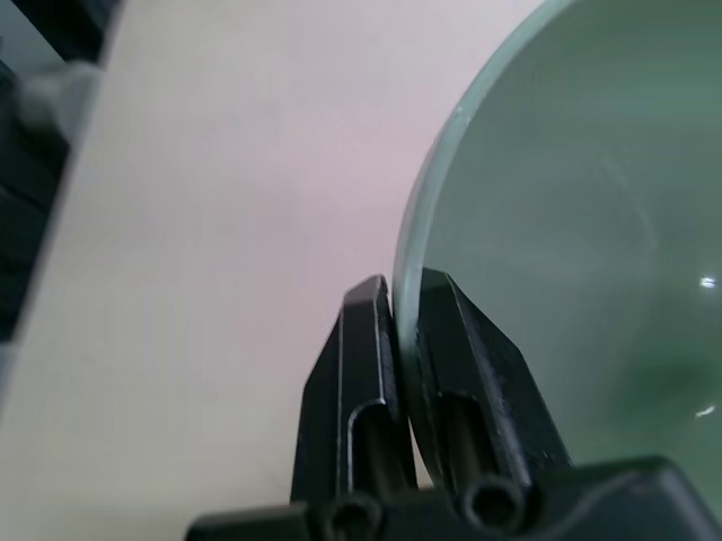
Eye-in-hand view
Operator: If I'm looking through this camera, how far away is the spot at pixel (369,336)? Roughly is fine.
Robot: Maybe 0.07 m.
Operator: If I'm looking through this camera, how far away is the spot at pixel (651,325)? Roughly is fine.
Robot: Maybe 0.13 m.
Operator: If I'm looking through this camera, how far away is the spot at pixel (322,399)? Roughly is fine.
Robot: Maybe 0.06 m.
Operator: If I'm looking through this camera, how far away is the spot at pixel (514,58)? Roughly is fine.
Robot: Maybe 0.07 m.
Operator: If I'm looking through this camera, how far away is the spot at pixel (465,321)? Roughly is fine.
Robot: Maybe 0.07 m.
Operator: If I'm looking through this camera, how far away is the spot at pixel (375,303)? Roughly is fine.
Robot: Maybe 0.07 m.
